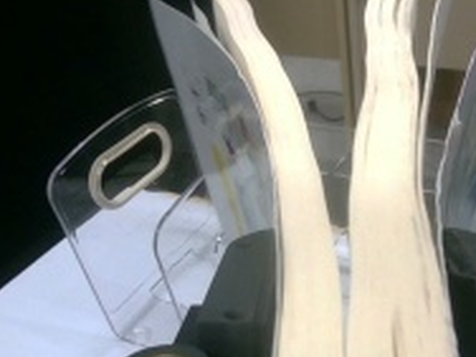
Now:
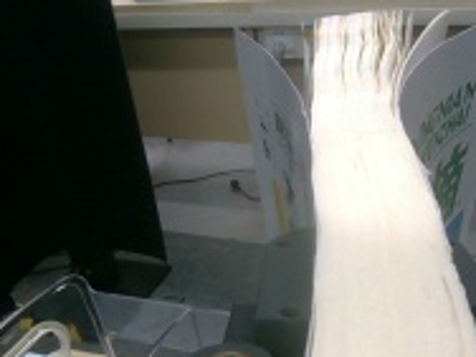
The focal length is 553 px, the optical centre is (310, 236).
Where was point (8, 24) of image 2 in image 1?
out of view
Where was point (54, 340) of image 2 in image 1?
[159, 148]
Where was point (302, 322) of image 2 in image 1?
on the gripper
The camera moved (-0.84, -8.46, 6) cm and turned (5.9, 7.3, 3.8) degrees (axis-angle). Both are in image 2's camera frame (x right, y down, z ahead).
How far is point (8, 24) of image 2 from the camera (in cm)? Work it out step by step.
Match in image 1: out of view, so can't triangulate
Depth by eye ≈ 118.4 cm
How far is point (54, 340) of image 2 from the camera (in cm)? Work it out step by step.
Match in image 1: (159, 148)
Lens distortion: small
Corrected for the turn = (159, 148) rotated by (-5.9, -7.3, -3.8) degrees = (78, 216)
Shift in y = 216 - 340 = -124 px
Pixels from centre = 216 - 236 = -20 px
Depth = (focal length × move down - pixels from centre × move ahead) / shift = (553 × (-8.46) - (-20) × 6) / (-124) = (-4678.38 - (-120)) / (-124) = -4558.38 / (-124) = 36.8 cm
